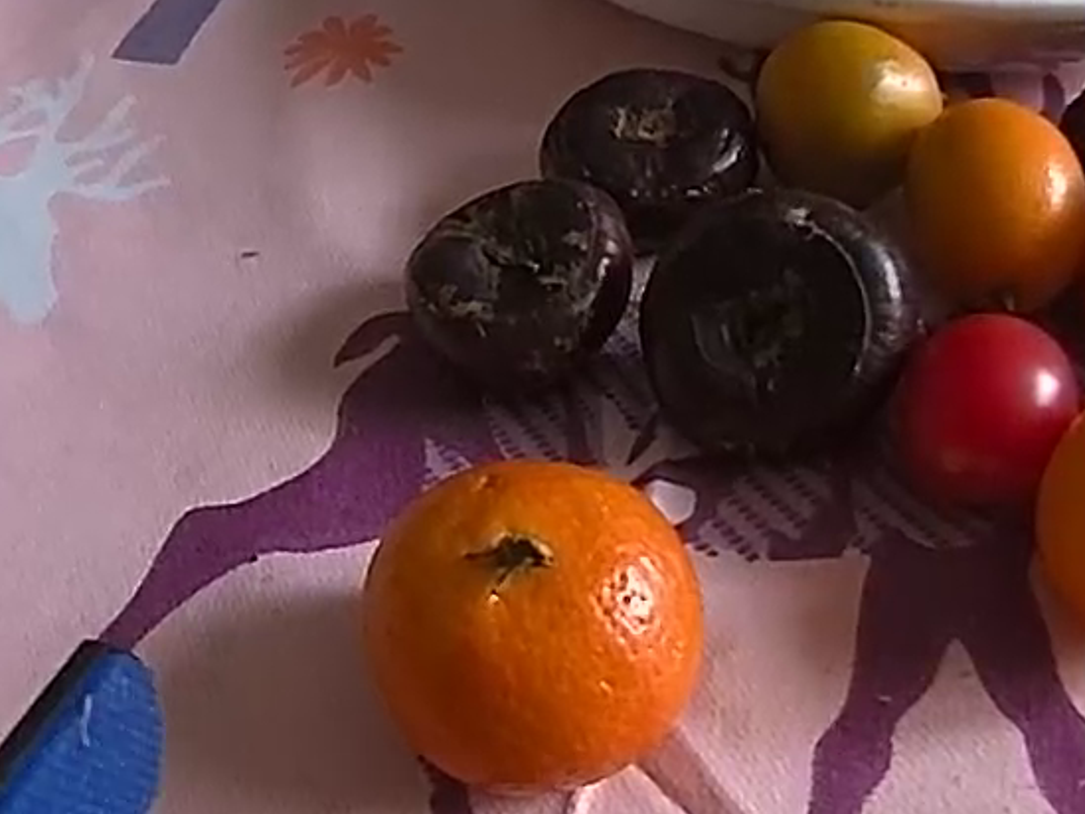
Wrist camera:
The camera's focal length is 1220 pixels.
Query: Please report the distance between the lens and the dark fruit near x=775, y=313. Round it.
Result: 0.19 m.
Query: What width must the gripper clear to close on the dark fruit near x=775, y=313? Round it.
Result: 0.04 m.
